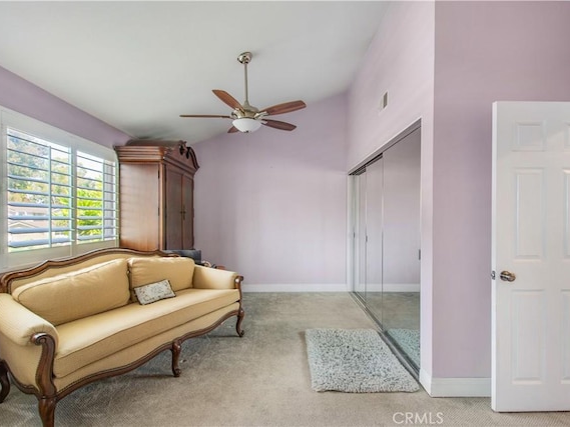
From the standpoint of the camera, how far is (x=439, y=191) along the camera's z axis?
196 cm

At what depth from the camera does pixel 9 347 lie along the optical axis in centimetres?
184

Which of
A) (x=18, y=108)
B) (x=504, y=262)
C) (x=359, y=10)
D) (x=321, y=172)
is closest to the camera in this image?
(x=504, y=262)

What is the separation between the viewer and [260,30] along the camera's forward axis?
2453mm

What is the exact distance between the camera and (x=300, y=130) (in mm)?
4812

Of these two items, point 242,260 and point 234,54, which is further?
point 242,260

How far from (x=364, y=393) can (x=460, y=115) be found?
209 centimetres

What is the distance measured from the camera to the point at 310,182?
482 centimetres

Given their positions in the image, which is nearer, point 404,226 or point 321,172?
point 404,226

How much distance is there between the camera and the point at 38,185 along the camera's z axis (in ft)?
7.89

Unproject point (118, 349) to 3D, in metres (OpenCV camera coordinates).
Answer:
(-1.13, 0.93, 1.96)

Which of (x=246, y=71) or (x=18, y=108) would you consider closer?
(x=18, y=108)

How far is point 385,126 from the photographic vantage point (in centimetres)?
285

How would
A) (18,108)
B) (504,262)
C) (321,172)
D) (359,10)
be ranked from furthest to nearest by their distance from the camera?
(321,172) → (359,10) → (18,108) → (504,262)

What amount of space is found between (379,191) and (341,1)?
6.27ft

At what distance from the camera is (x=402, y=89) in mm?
2448

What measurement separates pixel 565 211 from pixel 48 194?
3881 millimetres

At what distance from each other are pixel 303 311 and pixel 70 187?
2951mm

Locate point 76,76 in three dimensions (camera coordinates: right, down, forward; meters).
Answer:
(-1.73, -1.15, 2.40)

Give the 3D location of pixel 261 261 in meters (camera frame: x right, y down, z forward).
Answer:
(-0.39, 0.83, 4.85)

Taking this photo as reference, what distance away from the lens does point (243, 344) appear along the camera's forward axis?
2.79 m

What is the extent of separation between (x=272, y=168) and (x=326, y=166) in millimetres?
911

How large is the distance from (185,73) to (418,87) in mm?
2119
